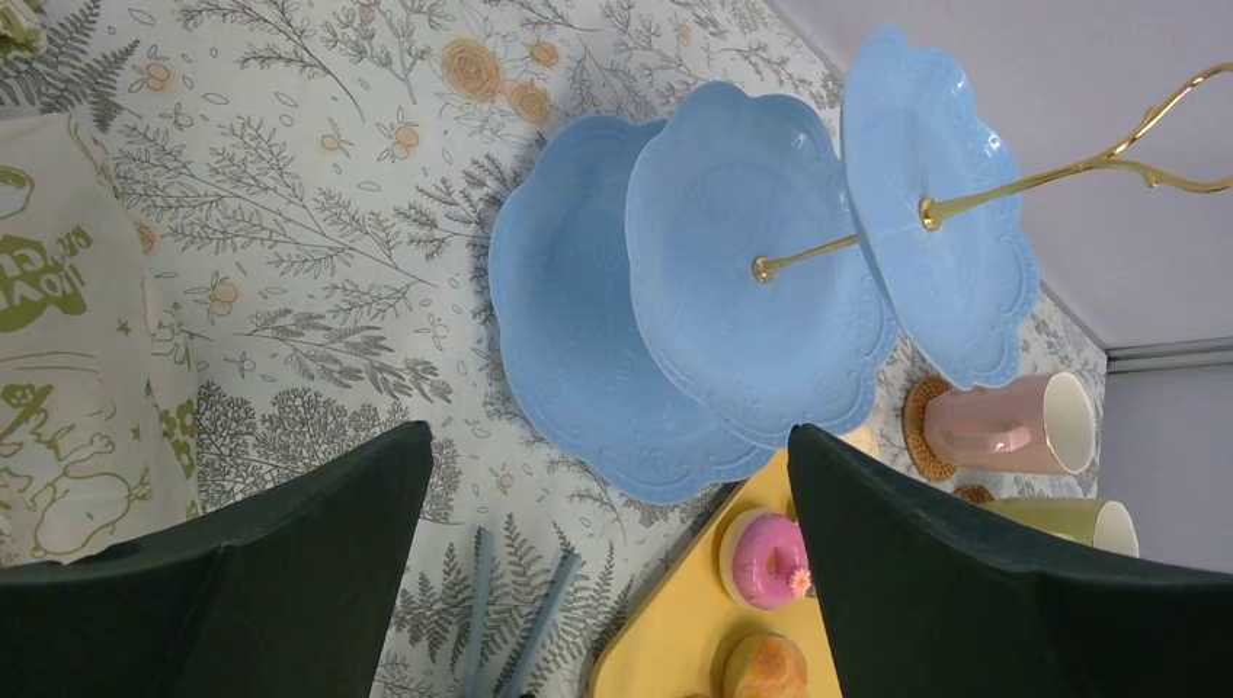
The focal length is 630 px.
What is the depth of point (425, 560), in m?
0.336
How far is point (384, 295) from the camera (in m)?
0.341
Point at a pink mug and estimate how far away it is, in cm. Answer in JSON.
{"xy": [1017, 428], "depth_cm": 48.2}
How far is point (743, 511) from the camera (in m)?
0.454
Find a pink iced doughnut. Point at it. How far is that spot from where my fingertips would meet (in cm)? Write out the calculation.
Where the fingertips would meet: pixel (610, 435), depth ~ 14.9 cm
Pink iced doughnut: pixel (764, 563), depth ~ 41.8 cm
Forward = object depth - fingertip depth = 41.8 - 14.9 = 26.9 cm
Right of the fingertips ~ 9.9 cm
Down from the fingertips ~ 12.0 cm
Straight-line distance = sqrt(forward**2 + right**2 + down**2) = sqrt(26.9**2 + 9.9**2 + 12.0**2) = 31.1 cm
